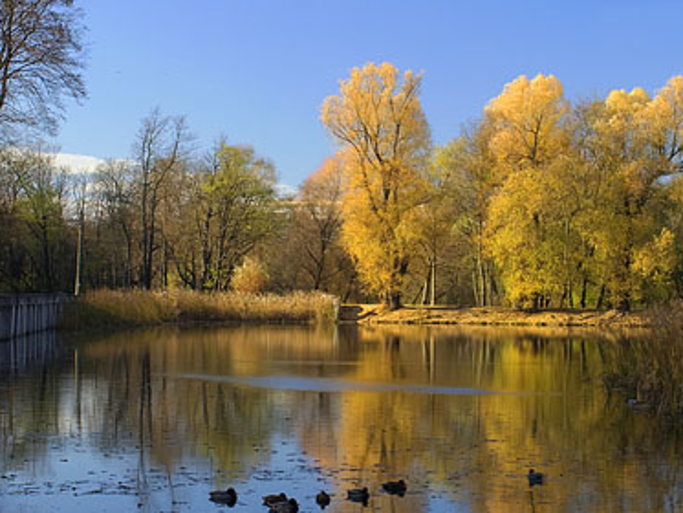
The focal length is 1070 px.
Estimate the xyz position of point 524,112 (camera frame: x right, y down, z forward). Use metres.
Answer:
(8.81, -6.92, 51.16)

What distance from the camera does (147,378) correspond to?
21995mm

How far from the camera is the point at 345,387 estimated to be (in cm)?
2040

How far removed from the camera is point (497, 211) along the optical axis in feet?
162

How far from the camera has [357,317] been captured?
182 ft

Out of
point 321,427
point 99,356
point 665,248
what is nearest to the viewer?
point 321,427

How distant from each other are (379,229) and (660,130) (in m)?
13.9

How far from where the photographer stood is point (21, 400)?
1786 centimetres

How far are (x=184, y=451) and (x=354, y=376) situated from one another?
1059 cm

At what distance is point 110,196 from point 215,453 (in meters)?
60.3

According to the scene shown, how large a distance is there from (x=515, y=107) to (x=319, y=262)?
2381 cm

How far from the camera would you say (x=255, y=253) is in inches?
2868

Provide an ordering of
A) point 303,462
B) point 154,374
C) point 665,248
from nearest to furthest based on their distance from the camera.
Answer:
point 303,462 < point 154,374 < point 665,248

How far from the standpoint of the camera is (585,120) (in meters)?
51.2

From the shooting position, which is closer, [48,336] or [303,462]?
[303,462]

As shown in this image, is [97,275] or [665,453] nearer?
[665,453]

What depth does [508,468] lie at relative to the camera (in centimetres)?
1159

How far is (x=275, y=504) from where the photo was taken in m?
9.29

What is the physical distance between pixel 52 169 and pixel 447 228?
3115 centimetres

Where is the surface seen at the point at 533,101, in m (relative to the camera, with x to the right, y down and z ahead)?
(9.21, -7.42, 50.96)

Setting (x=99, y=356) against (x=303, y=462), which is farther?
(x=99, y=356)

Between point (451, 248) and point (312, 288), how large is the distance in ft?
43.6

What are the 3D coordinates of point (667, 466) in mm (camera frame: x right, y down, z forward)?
(3633, 2333, 12004)
